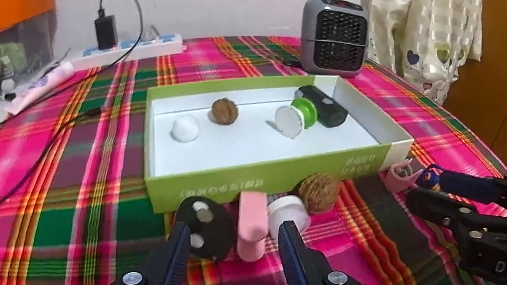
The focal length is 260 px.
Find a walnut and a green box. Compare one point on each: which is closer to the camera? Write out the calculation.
Walnut: pixel (225, 112), depth ≈ 25.9 cm
Green box: pixel (223, 182), depth ≈ 17.2 cm
Compare the depths: 17.2 < 25.9
Closer to the camera: green box
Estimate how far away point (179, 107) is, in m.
0.283
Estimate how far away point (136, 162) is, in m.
0.224
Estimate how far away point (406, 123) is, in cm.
30.1
